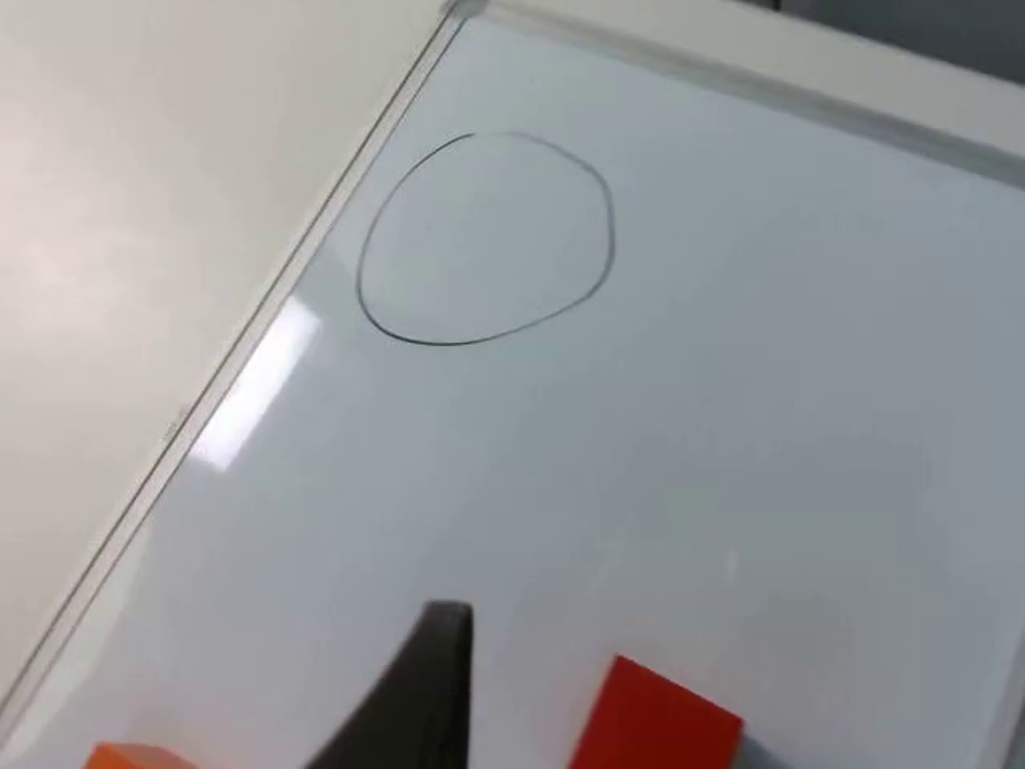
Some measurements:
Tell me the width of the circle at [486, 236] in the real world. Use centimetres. Somewhere near 12.7 cm.
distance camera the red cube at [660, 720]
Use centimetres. 35.1 cm or so.
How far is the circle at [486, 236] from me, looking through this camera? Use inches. I'd say 19.2 in.
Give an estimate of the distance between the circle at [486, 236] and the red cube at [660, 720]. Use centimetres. I'd say 24.9 cm.
